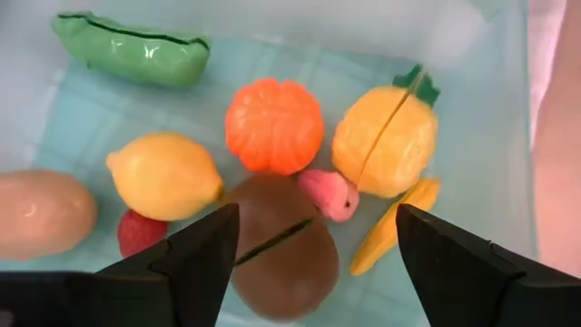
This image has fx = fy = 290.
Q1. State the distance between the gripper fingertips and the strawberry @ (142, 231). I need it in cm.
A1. 9.4 cm

